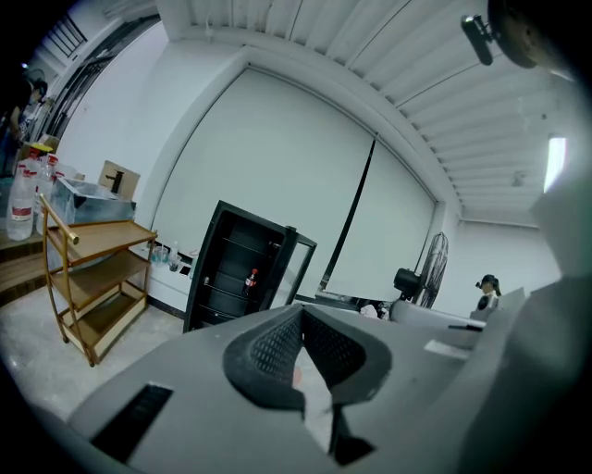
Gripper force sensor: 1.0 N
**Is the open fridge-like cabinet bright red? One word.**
Black

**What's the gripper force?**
It reads 1.0 N.

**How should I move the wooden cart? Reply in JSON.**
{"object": "wooden cart", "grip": "hold the frame firmly", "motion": "move slowly and keep it upright", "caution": "check that nothing on it can fall"}

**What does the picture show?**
A fisheye view from a gripper of a white-walled room with a tiered wooden cart, an open black cabinet or fridge, plastic bottles and a fan.

**the depth at the fridge @ [236, 274]? Report lengths in m. Format: JSON**
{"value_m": 0.90}

